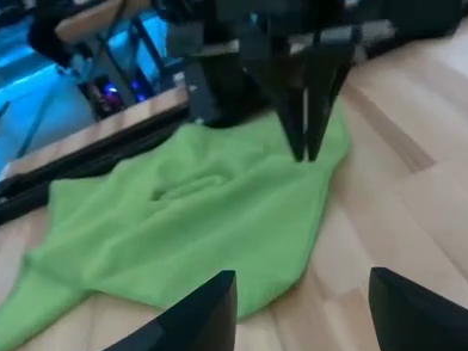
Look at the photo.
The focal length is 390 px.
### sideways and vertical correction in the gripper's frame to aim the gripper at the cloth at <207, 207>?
Go 6.3 cm left and 5.3 cm down.

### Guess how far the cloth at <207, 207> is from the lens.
It's 34.6 cm away.

